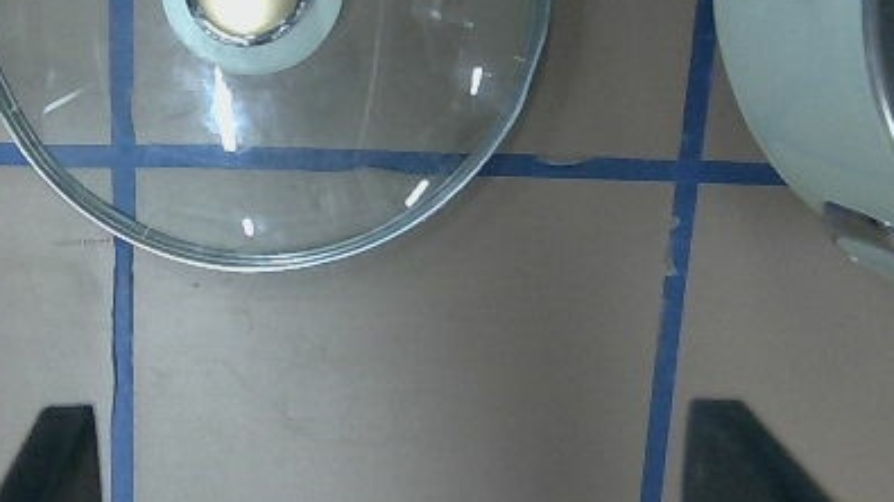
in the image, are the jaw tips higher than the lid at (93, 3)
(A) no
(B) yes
(A)

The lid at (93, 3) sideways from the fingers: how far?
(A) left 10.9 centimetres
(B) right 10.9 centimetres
(A)

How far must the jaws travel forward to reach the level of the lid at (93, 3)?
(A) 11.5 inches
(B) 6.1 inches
(A)

